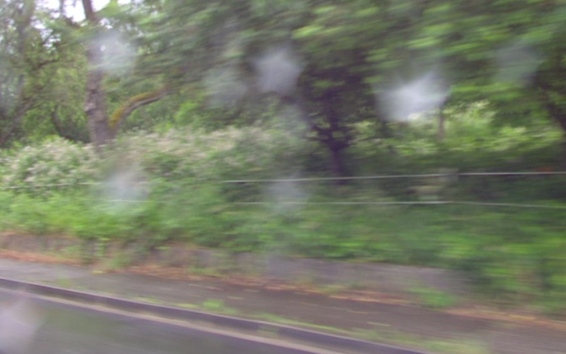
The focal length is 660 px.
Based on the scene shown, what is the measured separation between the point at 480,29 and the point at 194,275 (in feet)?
17.7

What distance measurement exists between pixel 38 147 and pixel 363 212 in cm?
1420

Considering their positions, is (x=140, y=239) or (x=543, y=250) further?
(x=140, y=239)

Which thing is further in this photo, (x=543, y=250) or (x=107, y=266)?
(x=107, y=266)

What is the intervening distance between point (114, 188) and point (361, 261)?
24.3 feet

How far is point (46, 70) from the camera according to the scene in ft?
75.1

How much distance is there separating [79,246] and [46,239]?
124 cm

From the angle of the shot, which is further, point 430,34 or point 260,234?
point 260,234

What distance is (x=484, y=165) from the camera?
1205cm

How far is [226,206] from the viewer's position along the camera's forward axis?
11059 mm

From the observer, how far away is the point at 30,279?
384 inches

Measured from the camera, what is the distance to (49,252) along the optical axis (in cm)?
1255

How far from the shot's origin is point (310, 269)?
8539 mm

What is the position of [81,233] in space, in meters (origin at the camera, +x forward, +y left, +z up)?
(12.18, 3.72, -1.01)

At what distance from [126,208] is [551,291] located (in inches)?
279

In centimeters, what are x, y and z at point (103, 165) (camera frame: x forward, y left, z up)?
(1571, 428, 28)

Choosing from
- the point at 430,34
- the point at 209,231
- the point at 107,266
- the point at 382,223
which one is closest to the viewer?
the point at 430,34

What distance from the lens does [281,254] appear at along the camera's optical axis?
884cm

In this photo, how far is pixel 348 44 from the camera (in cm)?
879

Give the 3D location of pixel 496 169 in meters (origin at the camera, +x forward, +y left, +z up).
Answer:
(10.34, -3.34, 0.11)

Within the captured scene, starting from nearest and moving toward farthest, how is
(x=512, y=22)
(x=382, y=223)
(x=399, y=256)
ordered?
(x=512, y=22) < (x=399, y=256) < (x=382, y=223)

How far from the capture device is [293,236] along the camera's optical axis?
896 centimetres

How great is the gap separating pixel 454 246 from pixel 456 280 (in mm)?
429
